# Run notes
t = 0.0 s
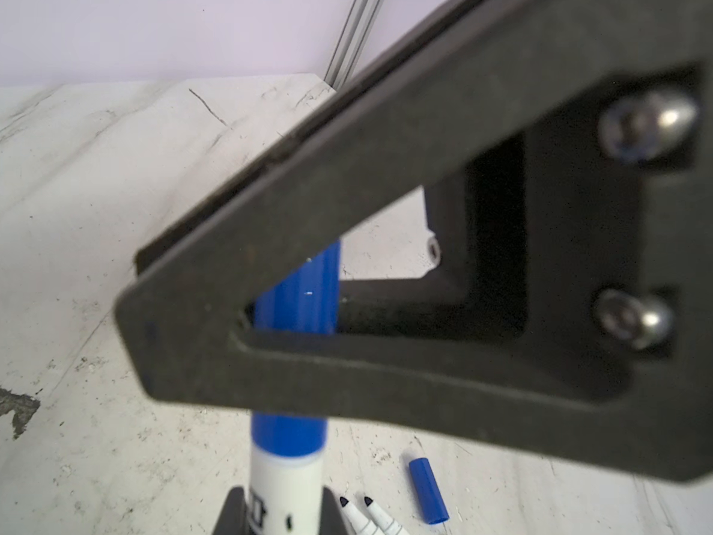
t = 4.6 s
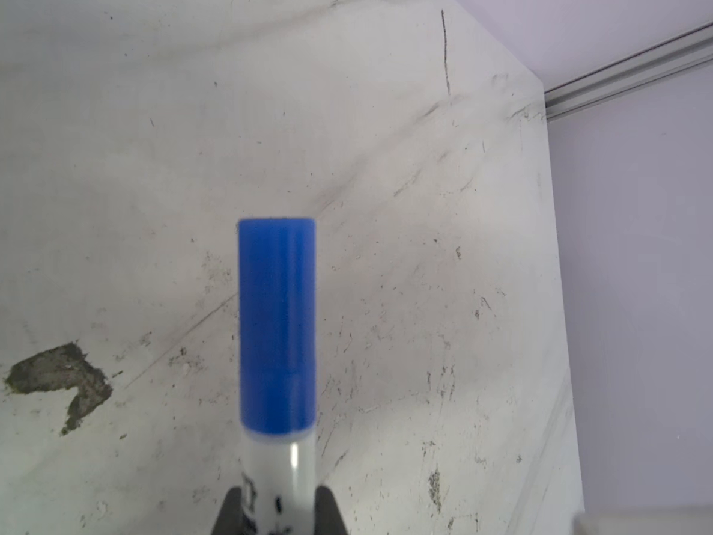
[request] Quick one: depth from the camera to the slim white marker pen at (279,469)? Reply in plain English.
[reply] Close to 0.066 m.
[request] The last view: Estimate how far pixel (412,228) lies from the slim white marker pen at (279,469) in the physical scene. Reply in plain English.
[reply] Estimated: 0.252 m.
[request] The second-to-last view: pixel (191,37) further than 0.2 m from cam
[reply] Yes.
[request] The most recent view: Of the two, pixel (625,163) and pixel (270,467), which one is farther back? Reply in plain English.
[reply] My answer is pixel (625,163).
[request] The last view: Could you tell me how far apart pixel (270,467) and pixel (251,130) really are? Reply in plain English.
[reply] Roughly 0.167 m in a straight line.
